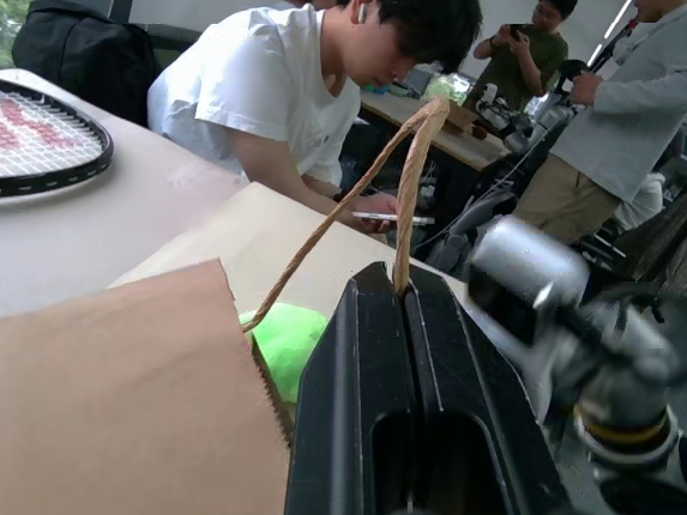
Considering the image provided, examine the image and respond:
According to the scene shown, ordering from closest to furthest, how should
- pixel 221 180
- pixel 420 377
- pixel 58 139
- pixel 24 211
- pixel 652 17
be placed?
1. pixel 420 377
2. pixel 24 211
3. pixel 58 139
4. pixel 221 180
5. pixel 652 17

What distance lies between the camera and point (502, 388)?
64mm

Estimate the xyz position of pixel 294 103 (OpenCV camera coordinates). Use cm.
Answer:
(-8.5, -26.8, 81.7)

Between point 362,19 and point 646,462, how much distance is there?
28.32 inches

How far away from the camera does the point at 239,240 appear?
517 mm

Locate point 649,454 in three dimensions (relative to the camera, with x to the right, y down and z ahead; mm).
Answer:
(215, 139, 323)

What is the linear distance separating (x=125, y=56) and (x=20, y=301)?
632 mm

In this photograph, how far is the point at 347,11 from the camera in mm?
782

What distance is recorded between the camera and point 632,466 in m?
0.329

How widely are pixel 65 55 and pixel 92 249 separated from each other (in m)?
0.487

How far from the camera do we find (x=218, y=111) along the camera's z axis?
735mm

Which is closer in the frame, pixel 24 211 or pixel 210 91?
pixel 24 211

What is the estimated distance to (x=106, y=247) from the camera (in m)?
0.416

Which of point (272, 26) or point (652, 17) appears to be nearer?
point (272, 26)

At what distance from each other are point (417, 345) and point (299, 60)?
0.792 metres

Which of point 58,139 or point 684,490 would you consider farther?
point 58,139

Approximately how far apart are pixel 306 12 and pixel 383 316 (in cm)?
83.2

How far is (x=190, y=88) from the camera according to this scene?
780 mm

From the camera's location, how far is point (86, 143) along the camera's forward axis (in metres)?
0.529

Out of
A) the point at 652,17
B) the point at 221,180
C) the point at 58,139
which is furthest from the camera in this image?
the point at 652,17

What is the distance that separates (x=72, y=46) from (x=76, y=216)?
0.452 meters

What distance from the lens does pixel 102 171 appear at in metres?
0.514

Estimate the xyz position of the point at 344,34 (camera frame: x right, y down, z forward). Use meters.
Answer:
(0.002, -0.380, 0.792)
